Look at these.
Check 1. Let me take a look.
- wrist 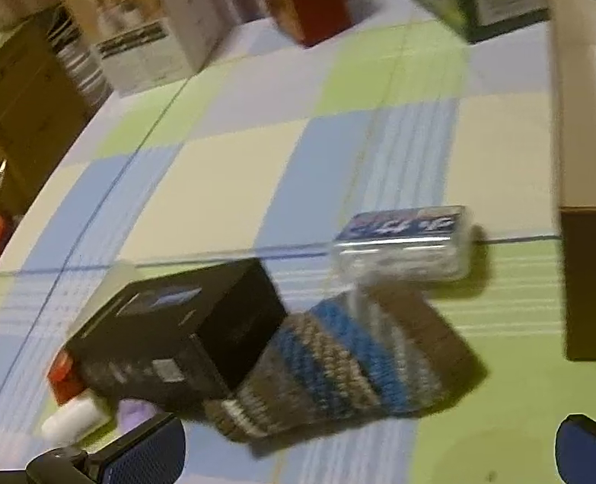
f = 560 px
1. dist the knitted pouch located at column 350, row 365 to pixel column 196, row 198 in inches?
Approx. 11 inches.
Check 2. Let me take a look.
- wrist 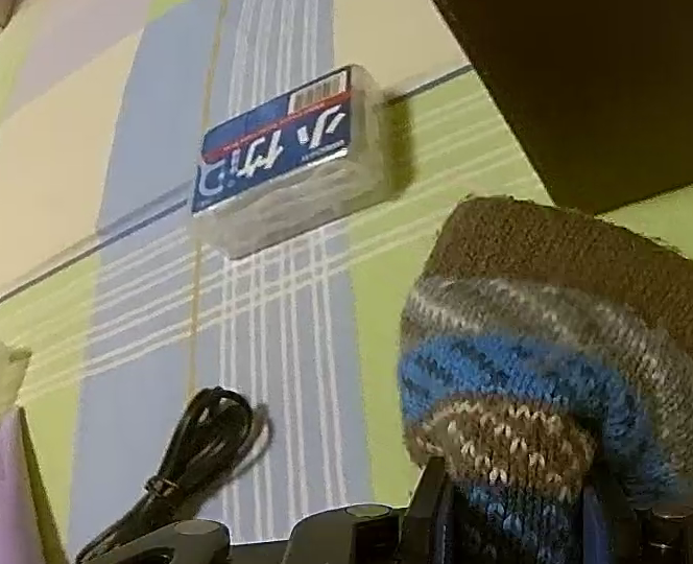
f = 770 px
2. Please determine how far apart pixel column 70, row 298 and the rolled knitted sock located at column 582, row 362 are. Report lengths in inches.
Approx. 12 inches.
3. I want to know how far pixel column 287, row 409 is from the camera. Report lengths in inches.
Approx. 11 inches.
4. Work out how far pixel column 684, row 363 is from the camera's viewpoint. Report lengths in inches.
Approx. 5 inches.
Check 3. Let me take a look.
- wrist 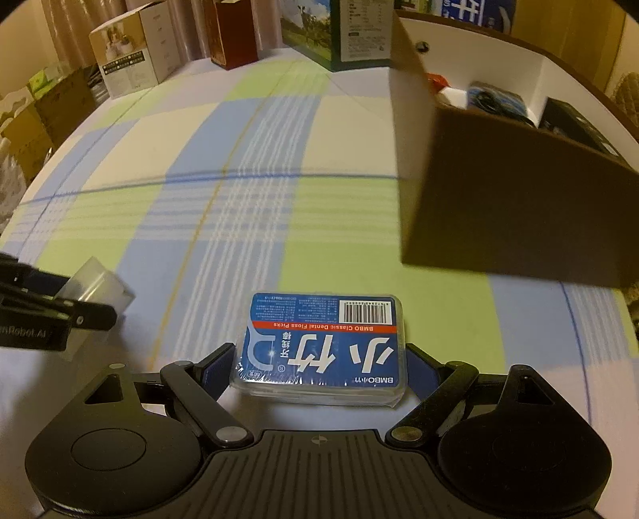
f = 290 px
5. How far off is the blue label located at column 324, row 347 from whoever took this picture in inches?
Approx. 5 inches.
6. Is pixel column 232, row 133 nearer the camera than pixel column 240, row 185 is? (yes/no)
No.
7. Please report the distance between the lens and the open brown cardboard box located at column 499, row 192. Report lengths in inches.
Approx. 5 inches.
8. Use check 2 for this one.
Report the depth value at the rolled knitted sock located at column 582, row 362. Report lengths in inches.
Approx. 5 inches.
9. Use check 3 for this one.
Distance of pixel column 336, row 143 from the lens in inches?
Approx. 11 inches.
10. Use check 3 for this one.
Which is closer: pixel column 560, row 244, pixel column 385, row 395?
Pixel column 385, row 395.
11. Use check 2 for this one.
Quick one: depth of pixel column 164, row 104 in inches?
Approx. 16 inches.
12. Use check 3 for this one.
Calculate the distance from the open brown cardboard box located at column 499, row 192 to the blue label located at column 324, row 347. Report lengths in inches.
Approx. 5 inches.
